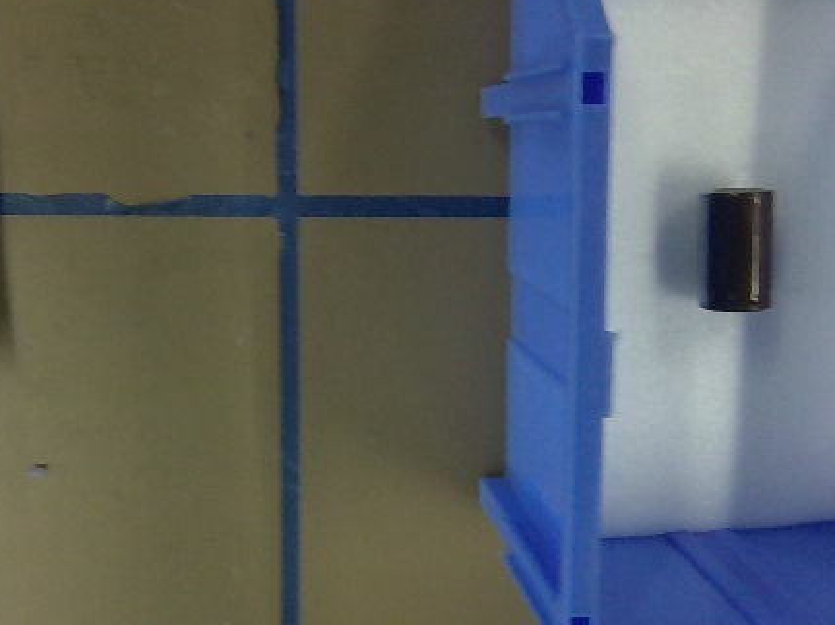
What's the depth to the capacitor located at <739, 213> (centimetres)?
It's about 39 centimetres away.
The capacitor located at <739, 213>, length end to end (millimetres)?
Best guess, 54 millimetres.
